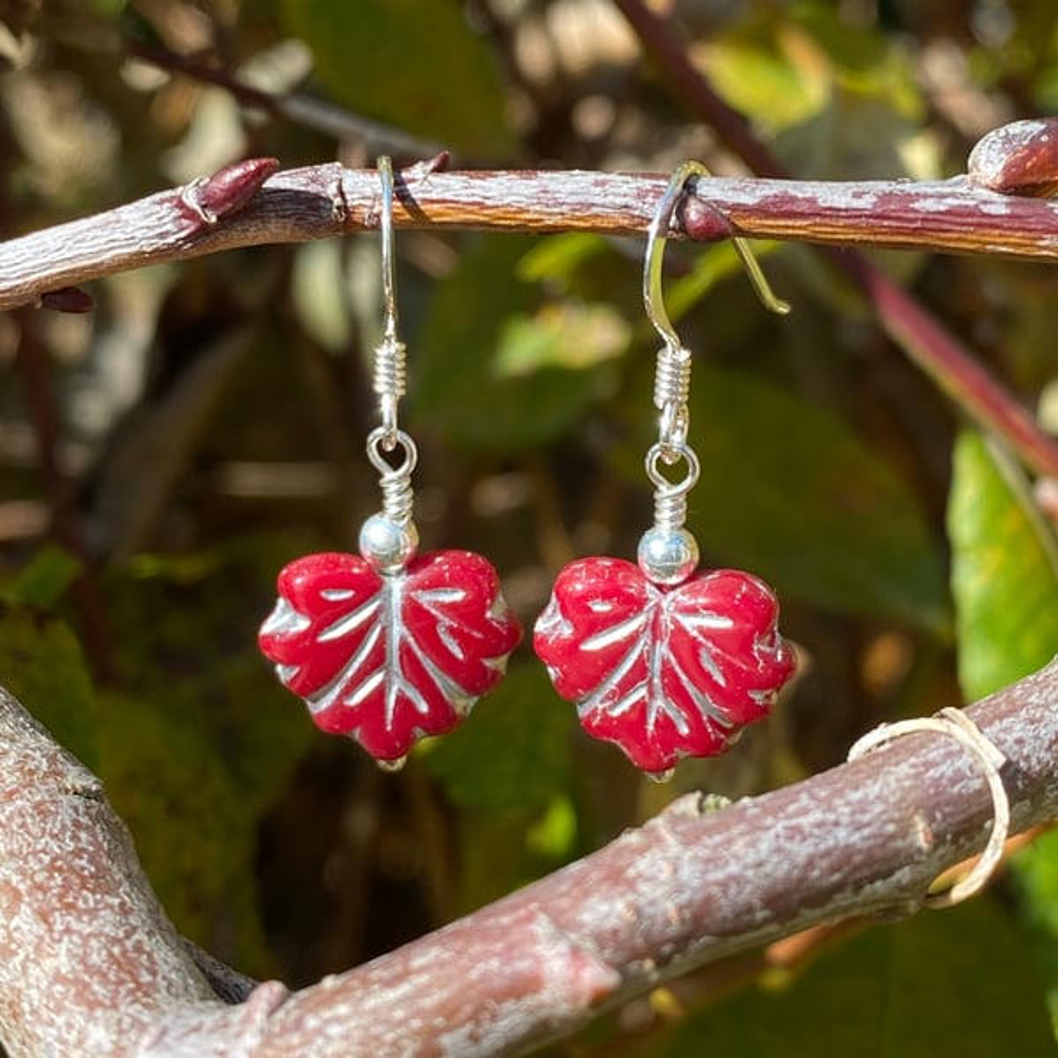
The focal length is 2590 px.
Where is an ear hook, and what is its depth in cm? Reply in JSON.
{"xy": [392, 342], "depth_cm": 13.2}
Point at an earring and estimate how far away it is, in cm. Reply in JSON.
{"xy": [660, 607], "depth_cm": 13.2}
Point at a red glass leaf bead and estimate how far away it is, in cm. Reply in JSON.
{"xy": [390, 644], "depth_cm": 13.4}
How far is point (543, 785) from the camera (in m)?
0.164
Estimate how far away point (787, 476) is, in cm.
18.4
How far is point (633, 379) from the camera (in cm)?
18.8
